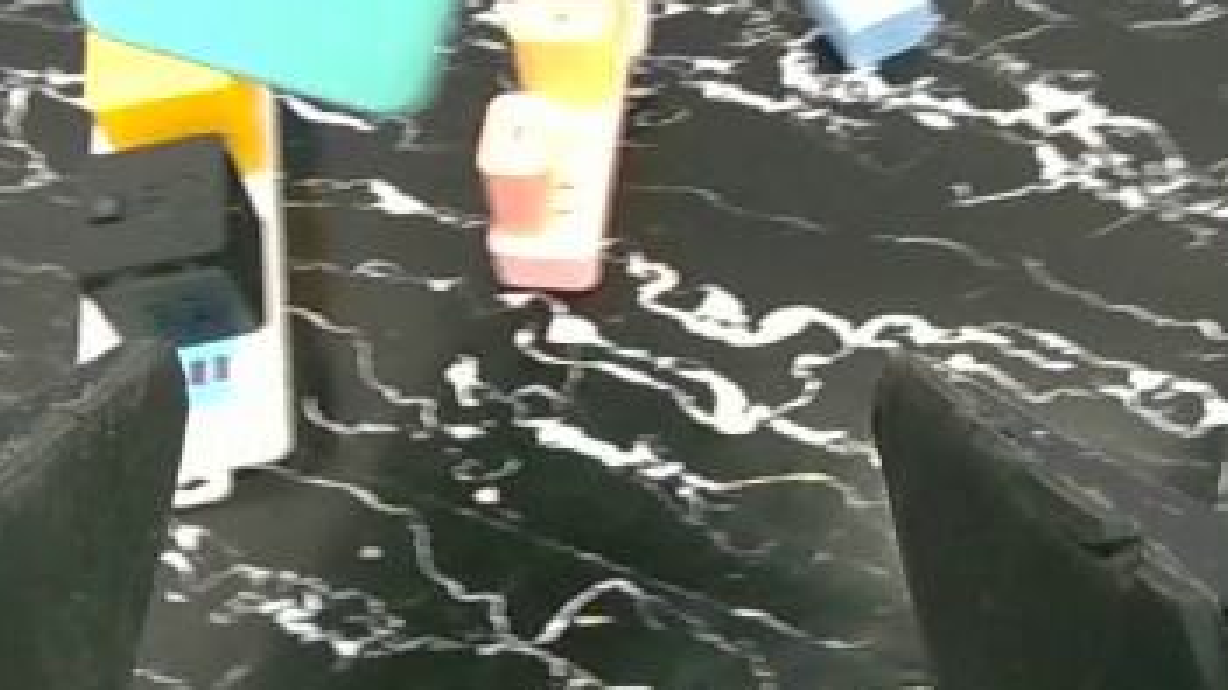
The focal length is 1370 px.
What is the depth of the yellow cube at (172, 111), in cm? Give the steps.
Physical size ≈ 7.8 cm
Edge pixels: (84, 84), (265, 140)
Size in pixels = √((265 − 84)² + (140 − 84)²) = 189 px
Distance from the camera = focal length × physical size / size in pixels = 1370 × 7.8 / 189 = 56.5 cm
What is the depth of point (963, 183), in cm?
59.1
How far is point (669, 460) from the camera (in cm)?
52.7
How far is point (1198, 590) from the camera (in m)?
0.086
